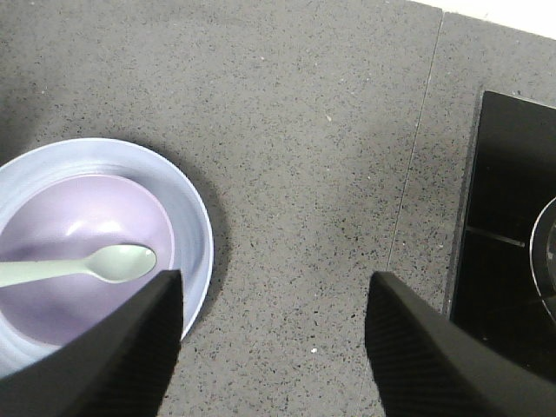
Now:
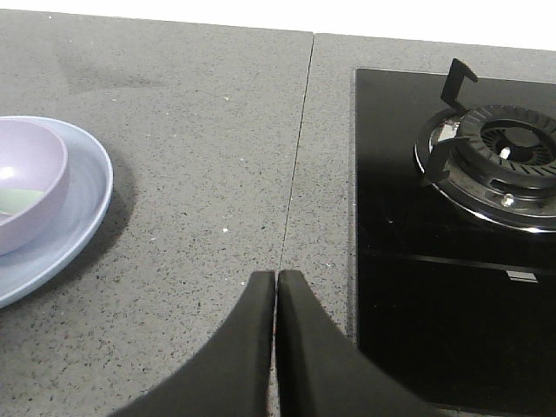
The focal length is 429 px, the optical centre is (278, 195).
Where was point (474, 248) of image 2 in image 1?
out of view
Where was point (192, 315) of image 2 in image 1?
out of view
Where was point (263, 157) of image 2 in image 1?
[363, 218]
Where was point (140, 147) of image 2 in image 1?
[236, 182]
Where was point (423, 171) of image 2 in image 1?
[534, 275]
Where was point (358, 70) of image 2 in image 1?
[486, 94]
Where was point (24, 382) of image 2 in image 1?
out of view
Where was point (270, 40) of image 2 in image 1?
[388, 17]
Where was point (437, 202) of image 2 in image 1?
[539, 319]
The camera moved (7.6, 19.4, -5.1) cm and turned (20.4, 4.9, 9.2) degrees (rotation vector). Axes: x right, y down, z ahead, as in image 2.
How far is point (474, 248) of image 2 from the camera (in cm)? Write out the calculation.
Match in image 1: out of view, so can't triangulate
Depth by eye ≈ 35.4 cm
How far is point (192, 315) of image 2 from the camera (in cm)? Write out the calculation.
Match in image 1: out of view, so can't triangulate
Depth by eye ≈ 30.7 cm
